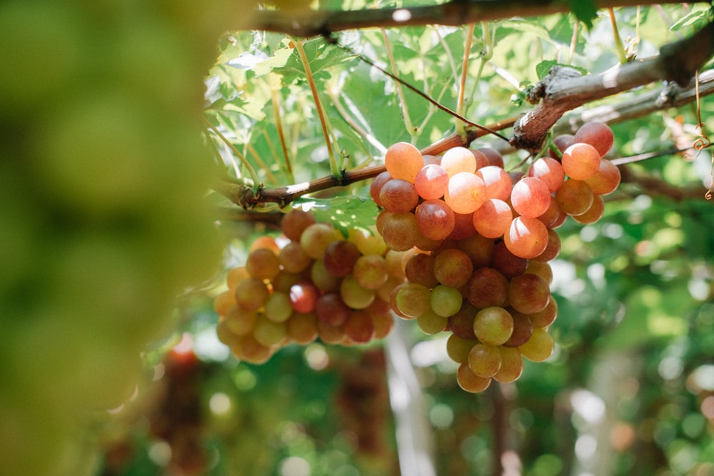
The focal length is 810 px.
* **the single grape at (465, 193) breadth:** 2 cm.
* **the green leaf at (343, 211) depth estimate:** 50 cm.
